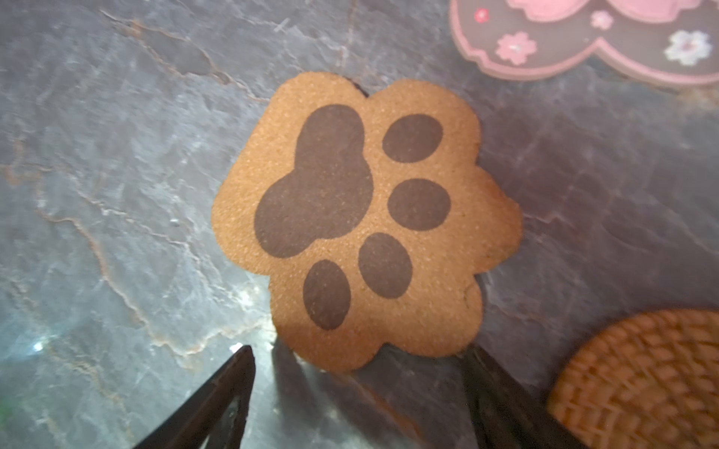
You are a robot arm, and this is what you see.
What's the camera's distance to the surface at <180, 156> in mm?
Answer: It's roughly 127 mm from the lens.
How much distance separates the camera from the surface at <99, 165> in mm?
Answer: Close to 132 mm.
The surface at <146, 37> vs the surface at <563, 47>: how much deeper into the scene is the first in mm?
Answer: The surface at <146, 37> is 31 mm farther back.
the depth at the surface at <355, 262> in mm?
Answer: Looks like 102 mm.
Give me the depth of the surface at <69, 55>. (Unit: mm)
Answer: That's 145 mm.
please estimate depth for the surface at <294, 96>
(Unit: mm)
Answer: Approximately 118 mm.
